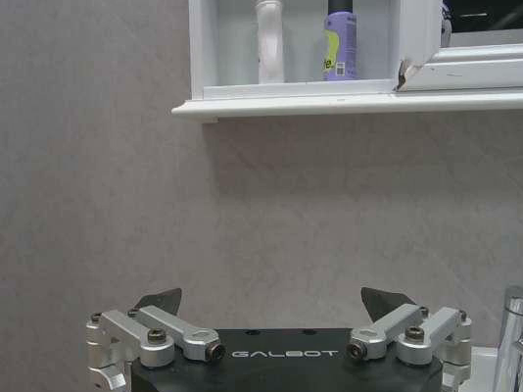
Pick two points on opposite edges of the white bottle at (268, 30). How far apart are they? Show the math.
True size ≈ 3.6 cm
Edges: (256, 31), (282, 30)
Size in pixels = sqrt((282 - 256)^2 + (31 - 30)^2) = 26 px
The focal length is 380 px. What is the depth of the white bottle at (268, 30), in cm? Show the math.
Distance = focal length * true size / size in pixels = 380 * 3.6 / 26 = 52.6 cm
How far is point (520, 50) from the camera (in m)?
0.442
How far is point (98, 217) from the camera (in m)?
0.687
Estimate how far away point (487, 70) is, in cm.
44.7
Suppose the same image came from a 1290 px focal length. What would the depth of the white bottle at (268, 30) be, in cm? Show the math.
Distance = focal length * true size / size in pixels = 1290 * 3.6 / 26 = 178.6 cm
